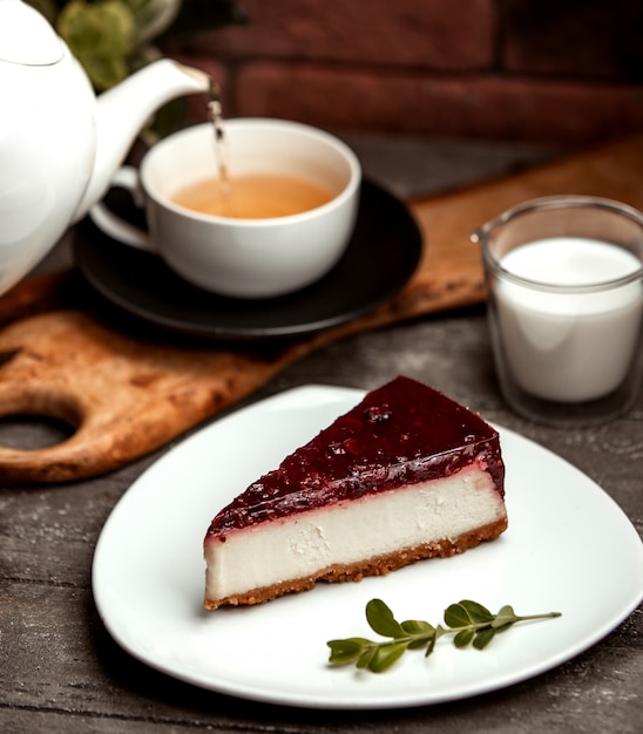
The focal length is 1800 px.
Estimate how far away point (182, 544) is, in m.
0.658
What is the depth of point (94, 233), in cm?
80.9
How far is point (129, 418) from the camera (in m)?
0.724
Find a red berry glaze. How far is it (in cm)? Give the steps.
Location: (371, 456)
Endpoints: (209, 529), (481, 419)
Span in pixels = sqrt((481 - 209)**2 + (529 - 419)**2) = 293 px
Real span ~ 10.6 cm
Distance = focal length * real span / span in pixels = 1800 * 10.6 / 293 = 65.1 cm
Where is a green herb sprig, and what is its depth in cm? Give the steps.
Location: (422, 632)
Endpoints: (331, 651), (559, 613)
Span in pixels = sqrt((559 - 331)**2 + (651 - 613)**2) = 231 px
Real span ~ 7.9 cm
Distance = focal length * real span / span in pixels = 1800 * 7.9 / 231 = 61.6 cm
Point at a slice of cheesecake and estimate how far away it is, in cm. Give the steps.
Location: (361, 500)
Endpoints: (207, 570), (498, 436)
Span in pixels = sqrt((498 - 207)**2 + (570 - 436)**2) = 320 px
Real span ~ 11.6 cm
Distance = focal length * real span / span in pixels = 1800 * 11.6 / 320 = 65.2 cm
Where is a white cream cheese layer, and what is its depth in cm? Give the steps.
Location: (351, 531)
Endpoints: (208, 571), (496, 491)
Span in pixels = sqrt((496 - 208)**2 + (571 - 491)**2) = 299 px
Real span ~ 10.8 cm
Distance = focal length * real span / span in pixels = 1800 * 10.8 / 299 = 65.0 cm
